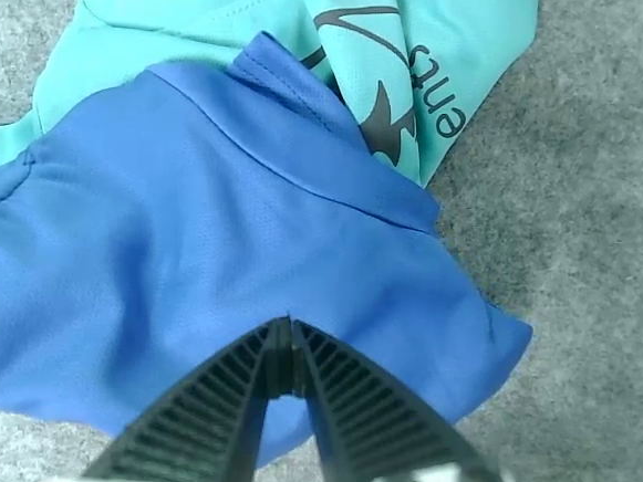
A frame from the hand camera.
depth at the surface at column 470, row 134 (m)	0.23
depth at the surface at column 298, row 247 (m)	0.17
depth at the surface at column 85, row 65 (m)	0.20
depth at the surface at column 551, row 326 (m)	0.24
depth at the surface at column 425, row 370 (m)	0.17
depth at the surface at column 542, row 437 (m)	0.25
